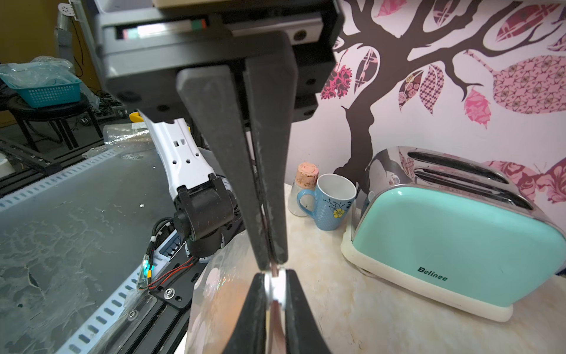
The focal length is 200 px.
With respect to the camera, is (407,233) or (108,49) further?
(407,233)

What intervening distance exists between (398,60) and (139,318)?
617mm

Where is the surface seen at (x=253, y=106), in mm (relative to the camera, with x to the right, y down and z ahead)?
(-9, -23, 77)

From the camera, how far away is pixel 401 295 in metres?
0.356

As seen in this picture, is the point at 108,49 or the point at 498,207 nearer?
the point at 108,49

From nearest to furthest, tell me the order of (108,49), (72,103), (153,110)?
1. (108,49)
2. (153,110)
3. (72,103)

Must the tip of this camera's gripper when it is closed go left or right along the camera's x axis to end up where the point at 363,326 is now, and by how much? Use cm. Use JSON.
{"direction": "right", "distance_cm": 13.7}

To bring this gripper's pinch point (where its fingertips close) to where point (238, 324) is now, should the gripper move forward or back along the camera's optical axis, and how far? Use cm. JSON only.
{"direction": "back", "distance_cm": 3.1}

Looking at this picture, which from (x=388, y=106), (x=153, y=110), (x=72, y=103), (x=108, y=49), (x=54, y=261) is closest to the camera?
(x=108, y=49)

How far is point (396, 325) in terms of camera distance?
1.043ft

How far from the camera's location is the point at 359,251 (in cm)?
37.4

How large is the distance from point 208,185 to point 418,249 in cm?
35.3

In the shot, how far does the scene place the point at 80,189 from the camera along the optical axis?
469 millimetres

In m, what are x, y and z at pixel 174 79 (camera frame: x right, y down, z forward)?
(-0.040, -0.033, 0.078)

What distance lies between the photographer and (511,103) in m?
0.369

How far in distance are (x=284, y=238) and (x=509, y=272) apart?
0.405 m

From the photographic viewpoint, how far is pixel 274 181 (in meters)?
0.082

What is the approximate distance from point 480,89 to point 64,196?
2.936 ft

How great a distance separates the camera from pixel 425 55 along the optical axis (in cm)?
38.3

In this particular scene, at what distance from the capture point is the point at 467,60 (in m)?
0.364

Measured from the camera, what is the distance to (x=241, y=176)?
0.079 m

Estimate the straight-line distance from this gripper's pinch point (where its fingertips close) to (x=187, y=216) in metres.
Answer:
0.219

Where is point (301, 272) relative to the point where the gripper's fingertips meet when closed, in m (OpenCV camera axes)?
(0.048, 0.128, 0.276)

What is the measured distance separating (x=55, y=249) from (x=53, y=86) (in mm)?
1138

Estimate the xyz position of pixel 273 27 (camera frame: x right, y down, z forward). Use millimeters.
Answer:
(-1, -57, 86)

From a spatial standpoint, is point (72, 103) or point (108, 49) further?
point (72, 103)

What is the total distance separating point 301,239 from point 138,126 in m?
0.581
